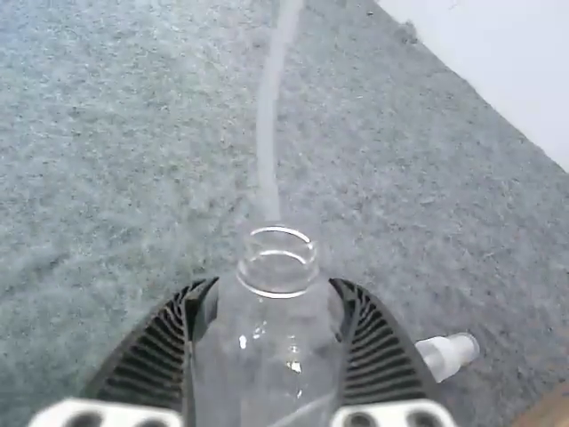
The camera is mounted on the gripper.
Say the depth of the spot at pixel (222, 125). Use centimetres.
Approximately 31.1 cm.

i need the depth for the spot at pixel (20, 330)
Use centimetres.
Approximately 19.8 cm.

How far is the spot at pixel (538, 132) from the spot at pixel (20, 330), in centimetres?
Approximately 44.8 cm.

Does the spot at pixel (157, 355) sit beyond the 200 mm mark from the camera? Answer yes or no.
No.

